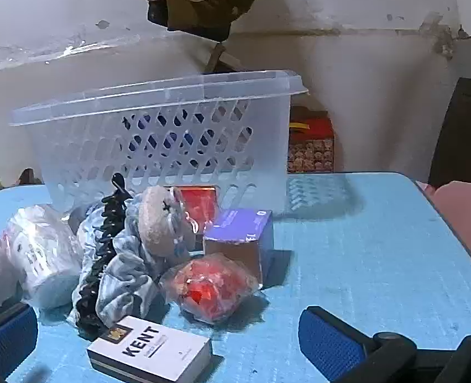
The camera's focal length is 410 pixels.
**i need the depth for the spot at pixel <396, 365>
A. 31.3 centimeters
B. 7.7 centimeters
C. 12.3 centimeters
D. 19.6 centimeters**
B

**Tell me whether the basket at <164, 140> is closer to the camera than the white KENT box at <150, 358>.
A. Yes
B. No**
B

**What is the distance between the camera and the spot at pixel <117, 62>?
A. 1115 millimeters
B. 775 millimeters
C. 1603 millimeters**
A

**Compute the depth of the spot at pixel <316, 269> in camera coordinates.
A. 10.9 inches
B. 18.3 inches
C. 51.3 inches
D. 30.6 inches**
A

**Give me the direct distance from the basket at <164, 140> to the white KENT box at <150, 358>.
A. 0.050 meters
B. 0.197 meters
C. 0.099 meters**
B

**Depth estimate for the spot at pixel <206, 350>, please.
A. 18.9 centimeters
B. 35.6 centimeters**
A

